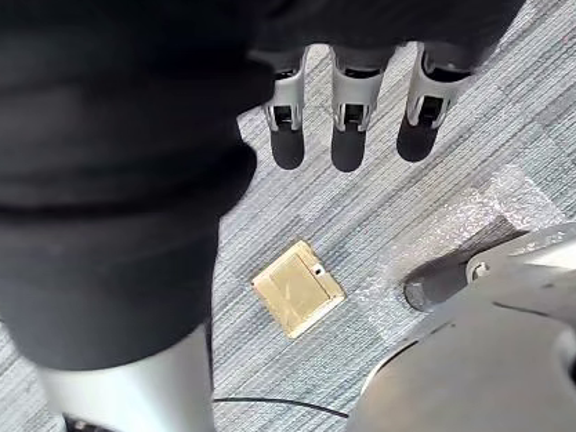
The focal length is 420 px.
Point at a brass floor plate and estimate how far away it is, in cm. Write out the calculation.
Location: (297, 287)
Edges: (275, 259), (319, 319)
Size in the image = √((319 − 275)² + (319 − 259)²) = 74 px
True size ≈ 11.1 cm
Depth = focal length × true size / size in the image = 420 × 11.1 / 74 = 63.0 cm
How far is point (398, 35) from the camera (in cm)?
7.5
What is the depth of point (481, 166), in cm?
57.6
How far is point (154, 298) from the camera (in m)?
0.06
